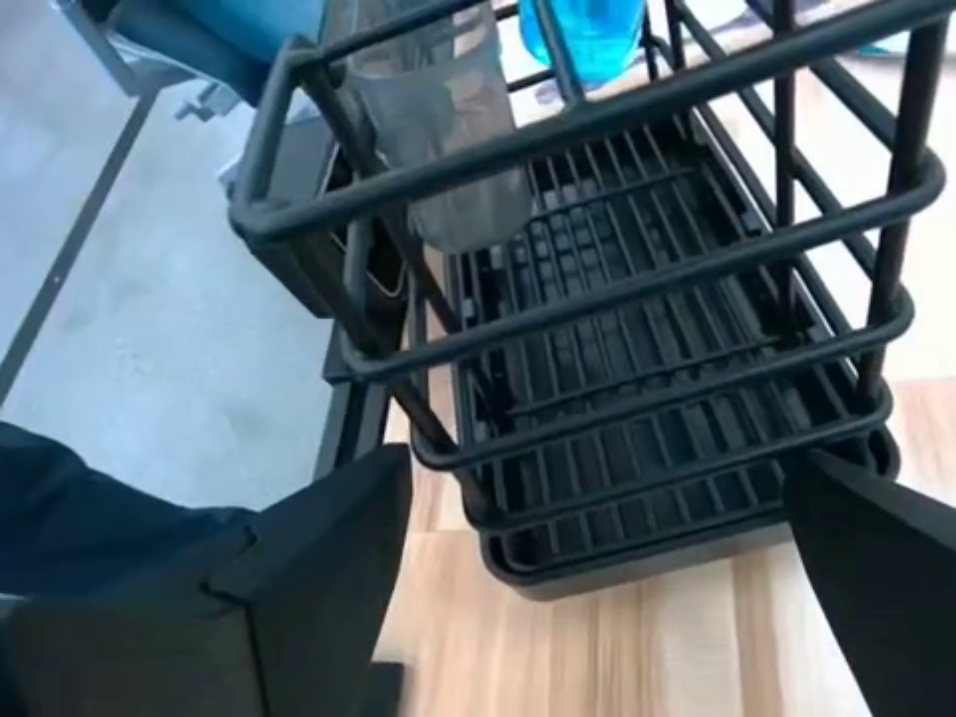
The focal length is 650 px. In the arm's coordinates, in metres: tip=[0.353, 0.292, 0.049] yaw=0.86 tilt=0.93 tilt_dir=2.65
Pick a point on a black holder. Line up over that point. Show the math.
Black holder: at (654, 349)
Spot straight below the gripper: (634, 529)
Error right in the picture ≈ 0.007 m
Error up in the picture ≈ 0.048 m
Picture right, in the arm's axes = (cos(yaw), sin(yaw)) = (cos(0.86), sin(0.86)) = (0.652, 0.758)
Picture up, in the arm's axes = (-sin(yaw), cos(yaw)) = (-0.758, 0.652)
Move = error right · picture right + error up · picture up = 0.007 · (0.652, 0.758) + 0.048 · (-0.758, 0.652) = (-0.032, 0.037) m
Goal = tip + move = (0.353, 0.292) + (-0.032, 0.037) = (0.321, 0.329) m
Distance to move = √((-0.032)² + 0.037²) = 0.049 m
Lined up already (within 0.02 m)? 0.049 ≥ 0.02, so no
